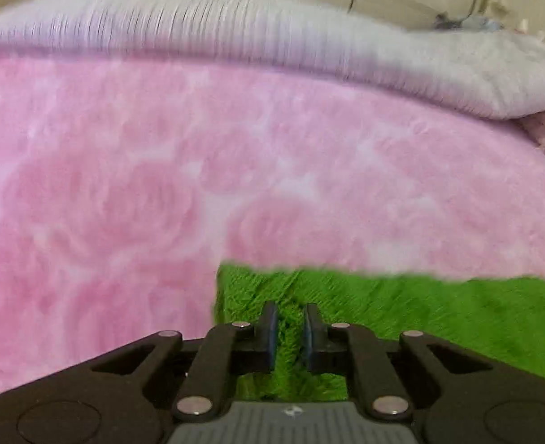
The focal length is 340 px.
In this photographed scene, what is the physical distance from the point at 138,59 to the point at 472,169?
2.049 ft

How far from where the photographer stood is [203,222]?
268mm

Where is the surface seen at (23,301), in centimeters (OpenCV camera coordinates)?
(-16.6, 5.0, 17.3)

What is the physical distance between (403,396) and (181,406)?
46 millimetres

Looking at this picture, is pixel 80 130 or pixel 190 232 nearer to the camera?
pixel 190 232

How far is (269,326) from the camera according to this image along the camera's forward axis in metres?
0.110

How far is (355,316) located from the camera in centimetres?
17.6

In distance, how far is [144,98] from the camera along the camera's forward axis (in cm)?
42.9

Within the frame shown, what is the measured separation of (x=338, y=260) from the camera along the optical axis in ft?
0.876

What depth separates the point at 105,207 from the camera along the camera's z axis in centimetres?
25.8

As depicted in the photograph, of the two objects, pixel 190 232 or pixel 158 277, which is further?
pixel 190 232

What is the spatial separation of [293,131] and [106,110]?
0.251 meters

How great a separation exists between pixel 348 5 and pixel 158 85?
4.878 feet

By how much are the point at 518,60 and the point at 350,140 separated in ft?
2.397

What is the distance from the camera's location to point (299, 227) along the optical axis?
288 millimetres

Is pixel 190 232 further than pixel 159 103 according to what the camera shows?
No

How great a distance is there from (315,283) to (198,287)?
79 mm

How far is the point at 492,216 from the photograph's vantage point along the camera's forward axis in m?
0.375

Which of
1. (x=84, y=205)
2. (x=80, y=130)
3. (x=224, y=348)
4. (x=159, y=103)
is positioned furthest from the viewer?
(x=159, y=103)

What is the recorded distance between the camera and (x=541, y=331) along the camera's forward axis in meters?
0.178

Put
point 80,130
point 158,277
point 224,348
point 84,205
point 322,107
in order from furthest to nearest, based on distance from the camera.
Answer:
point 322,107, point 80,130, point 84,205, point 158,277, point 224,348

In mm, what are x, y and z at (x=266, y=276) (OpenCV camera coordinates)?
(-4, 30, 185)

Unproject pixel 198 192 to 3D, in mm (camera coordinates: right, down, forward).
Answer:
(-67, -26, 296)
